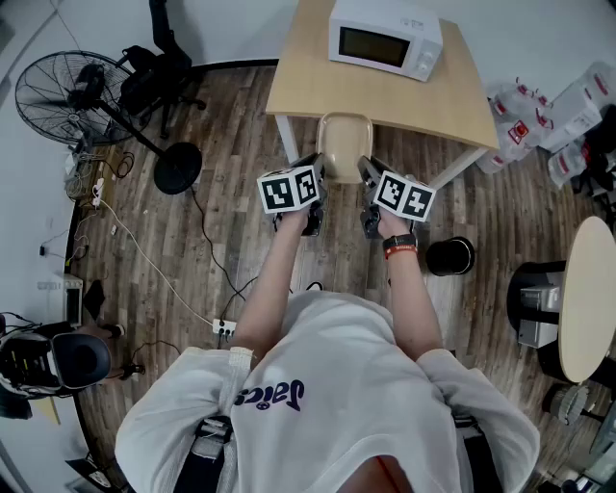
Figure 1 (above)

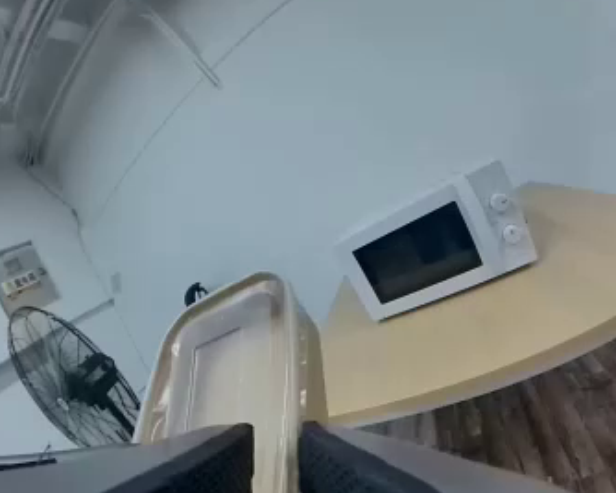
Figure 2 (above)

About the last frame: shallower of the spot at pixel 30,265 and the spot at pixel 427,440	The spot at pixel 427,440.
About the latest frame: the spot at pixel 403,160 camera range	4.8 feet.
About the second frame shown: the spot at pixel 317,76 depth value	4.8 feet.
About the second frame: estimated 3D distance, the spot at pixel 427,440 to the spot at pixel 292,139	5.6 feet.
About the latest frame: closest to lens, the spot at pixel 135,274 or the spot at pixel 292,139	The spot at pixel 292,139.
